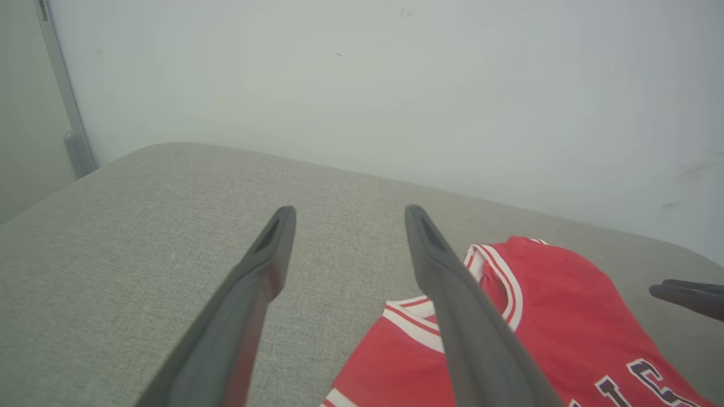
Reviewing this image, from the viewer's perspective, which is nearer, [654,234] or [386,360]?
[386,360]

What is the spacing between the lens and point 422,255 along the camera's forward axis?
85mm

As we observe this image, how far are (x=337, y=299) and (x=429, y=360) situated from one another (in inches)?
3.48

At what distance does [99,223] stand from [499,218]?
0.50m

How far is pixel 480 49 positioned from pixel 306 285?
0.51m

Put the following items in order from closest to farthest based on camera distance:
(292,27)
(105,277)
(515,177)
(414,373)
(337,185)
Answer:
1. (414,373)
2. (105,277)
3. (337,185)
4. (292,27)
5. (515,177)

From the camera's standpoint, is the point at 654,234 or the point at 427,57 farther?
the point at 654,234

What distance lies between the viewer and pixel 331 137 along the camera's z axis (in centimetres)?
60.7

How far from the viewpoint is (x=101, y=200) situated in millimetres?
305

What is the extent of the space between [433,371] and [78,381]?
23.8 centimetres

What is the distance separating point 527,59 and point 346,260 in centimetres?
50.3

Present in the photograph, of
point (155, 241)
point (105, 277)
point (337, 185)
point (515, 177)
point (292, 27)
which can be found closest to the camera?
point (105, 277)

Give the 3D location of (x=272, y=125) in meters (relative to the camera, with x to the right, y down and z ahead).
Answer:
(-0.191, -0.151, 0.605)

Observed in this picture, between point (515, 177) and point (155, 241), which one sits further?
point (515, 177)

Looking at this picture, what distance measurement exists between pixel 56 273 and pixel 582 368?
43.4 cm

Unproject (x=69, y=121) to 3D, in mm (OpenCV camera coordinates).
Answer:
(-678, -170, 612)

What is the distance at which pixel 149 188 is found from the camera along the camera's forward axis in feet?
1.09

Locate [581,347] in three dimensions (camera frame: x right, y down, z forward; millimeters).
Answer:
(184, 128, 218)

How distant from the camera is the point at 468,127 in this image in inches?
22.58

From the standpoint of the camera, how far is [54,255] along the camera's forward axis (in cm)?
23.4

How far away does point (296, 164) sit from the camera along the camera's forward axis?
1.510ft

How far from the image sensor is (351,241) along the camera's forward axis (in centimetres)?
31.1

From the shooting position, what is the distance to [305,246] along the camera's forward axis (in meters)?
0.29
